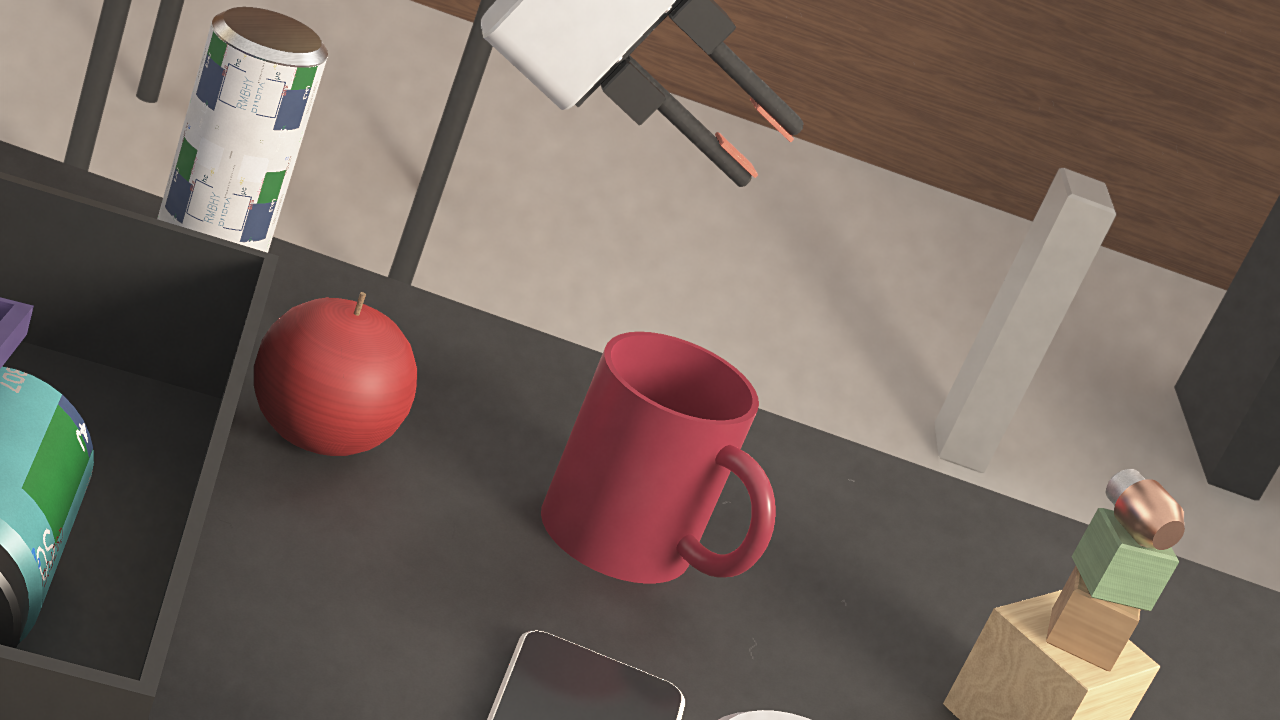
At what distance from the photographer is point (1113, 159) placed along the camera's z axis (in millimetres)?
3426

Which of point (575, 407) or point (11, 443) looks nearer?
point (11, 443)

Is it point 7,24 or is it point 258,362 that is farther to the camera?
point 7,24

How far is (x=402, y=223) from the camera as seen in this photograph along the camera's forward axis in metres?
2.644

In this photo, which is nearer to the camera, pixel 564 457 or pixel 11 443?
pixel 11 443

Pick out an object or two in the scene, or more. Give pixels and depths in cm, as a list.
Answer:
- can (244, 126): 92.9 cm
- plug (1145, 510): 83.8 cm

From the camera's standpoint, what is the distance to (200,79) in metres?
0.934

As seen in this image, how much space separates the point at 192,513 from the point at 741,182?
1.419ft

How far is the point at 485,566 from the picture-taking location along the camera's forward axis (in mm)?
875

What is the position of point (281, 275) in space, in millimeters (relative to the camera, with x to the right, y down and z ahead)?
(-177, -42, 1030)

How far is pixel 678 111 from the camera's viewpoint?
3.424 ft

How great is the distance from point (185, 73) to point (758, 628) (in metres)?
2.069

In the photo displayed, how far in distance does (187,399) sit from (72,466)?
166mm

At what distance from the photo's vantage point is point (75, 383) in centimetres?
88.0

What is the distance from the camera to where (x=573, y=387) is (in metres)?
1.036

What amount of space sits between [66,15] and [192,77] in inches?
7.86

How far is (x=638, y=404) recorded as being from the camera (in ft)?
2.847

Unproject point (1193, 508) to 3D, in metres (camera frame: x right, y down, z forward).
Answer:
(0.726, 0.195, 2.741)
